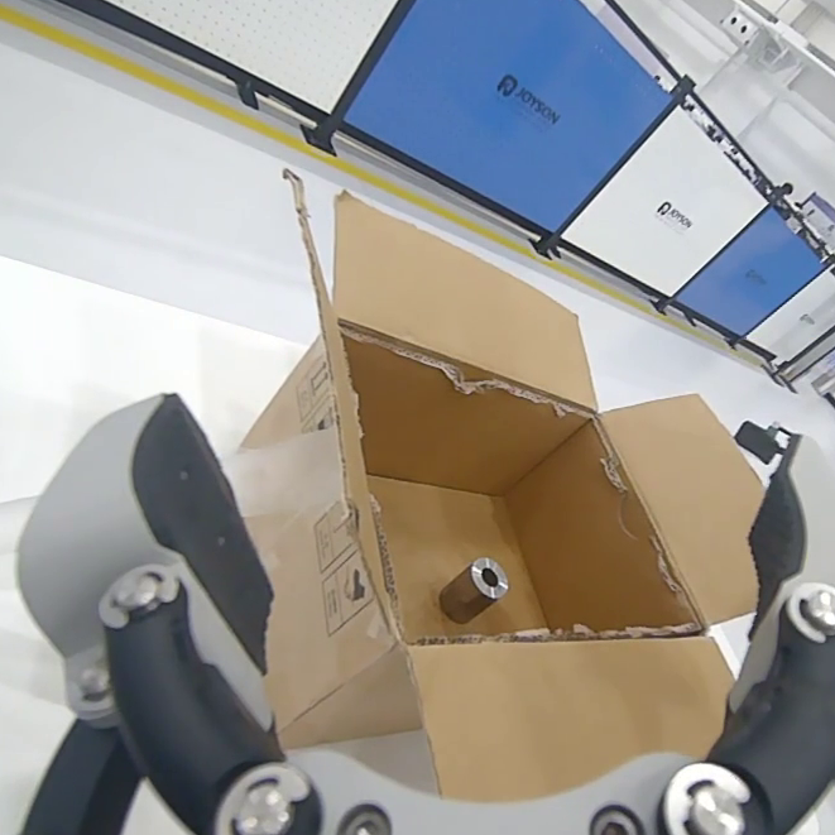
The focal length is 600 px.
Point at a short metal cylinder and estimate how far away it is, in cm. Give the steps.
Location: (480, 584)
Opposite edges: (446, 615), (500, 568)
Apparent size = √((500 - 446)² + (615 - 568)²) = 72 px
Real size ≈ 6.4 cm
Distance = focal length · real size / apparent size = 600 · 6.4 / 72 = 53.3 cm
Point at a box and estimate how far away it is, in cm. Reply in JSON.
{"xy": [446, 389], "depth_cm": 51.3}
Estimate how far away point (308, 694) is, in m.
0.339
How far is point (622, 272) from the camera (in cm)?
385.0
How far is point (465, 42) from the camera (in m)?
2.375
